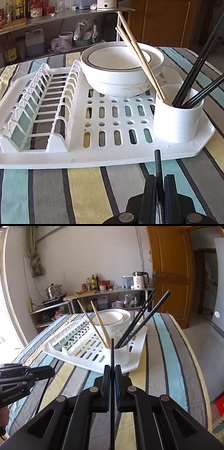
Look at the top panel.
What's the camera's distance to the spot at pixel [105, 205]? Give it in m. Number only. 0.202
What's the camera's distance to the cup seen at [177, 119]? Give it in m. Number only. 0.235
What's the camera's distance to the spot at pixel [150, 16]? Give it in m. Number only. 1.476
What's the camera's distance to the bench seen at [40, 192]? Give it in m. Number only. 0.217
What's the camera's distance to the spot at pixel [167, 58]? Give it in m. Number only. 0.537
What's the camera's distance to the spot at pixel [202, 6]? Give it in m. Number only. 2.536
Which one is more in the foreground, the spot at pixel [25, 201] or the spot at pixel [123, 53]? spot at pixel [25, 201]
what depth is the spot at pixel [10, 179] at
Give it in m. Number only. 0.233
